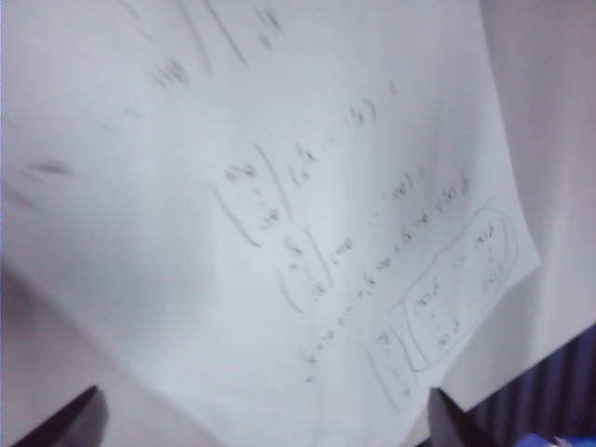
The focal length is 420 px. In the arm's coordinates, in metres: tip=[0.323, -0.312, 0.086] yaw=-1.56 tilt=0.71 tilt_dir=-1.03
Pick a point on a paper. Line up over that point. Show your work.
Paper: pixel (259, 193)
Where the gripper would land: (176, 313)
Error right in the image: about 0.029 m
Error up in the image: about 0.039 m
Image right, in the arm's axes = (cos(yaw), sin(yaw)) = (cos(-1.56), sin(-1.56)) = (0.011, -1.000)
Image up, in the arm's axes = (-sin(yaw), cos(yaw)) = (1.000, 0.011)
Move = error right * image right + error up * image up = 0.029 * (0.011, -1.000) + 0.039 * (1.000, 0.011) = (0.039, -0.029) m
Goal = tip + move = (0.323, -0.312) + (0.039, -0.029) = (0.362, -0.341) m
Length of the move = sqrt(0.039^2 + (-0.029)^2) = 0.049 m
Already lined up (within 0.02 m)? 0.049 >= 0.02, so no
